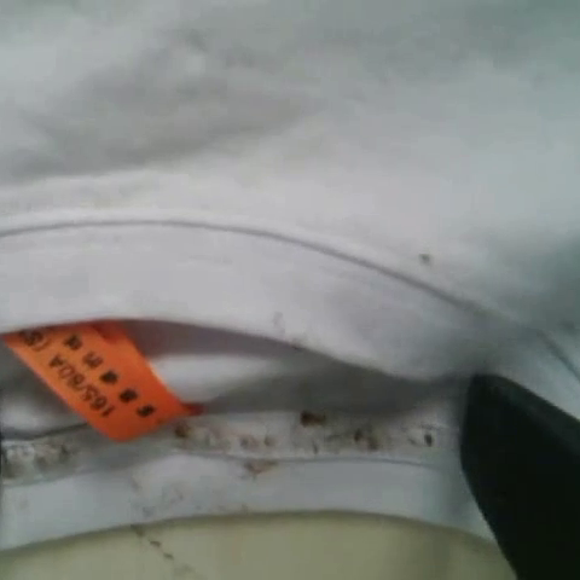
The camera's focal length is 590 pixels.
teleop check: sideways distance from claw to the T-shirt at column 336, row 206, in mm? right: 19
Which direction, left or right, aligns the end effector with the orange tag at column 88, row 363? left
